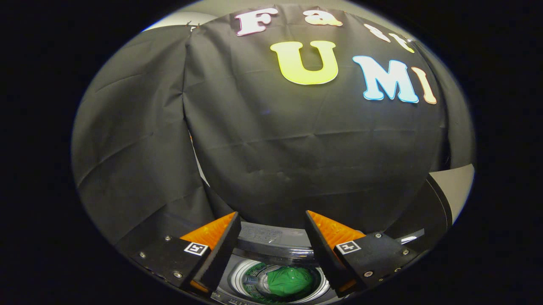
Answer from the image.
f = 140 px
Question: Does the surface at <208, 130> appear closer to the camera than the surface at <237, 198> in this picture? (Y/N)
Answer: Y.

Question: Depth estimate for the surface at <262, 145>, please. Answer in millimetres.
Answer: 668 millimeters from the camera.

Question: Tell me how far into the scene the surface at <230, 158> sits, measured from the camera. Answer in millimetres.
Answer: I'd say 671 millimeters.

Question: Distance from the surface at <262, 145> to the surface at <201, 107>? Answer in millimetres.
Answer: Around 375 millimeters, point to point.

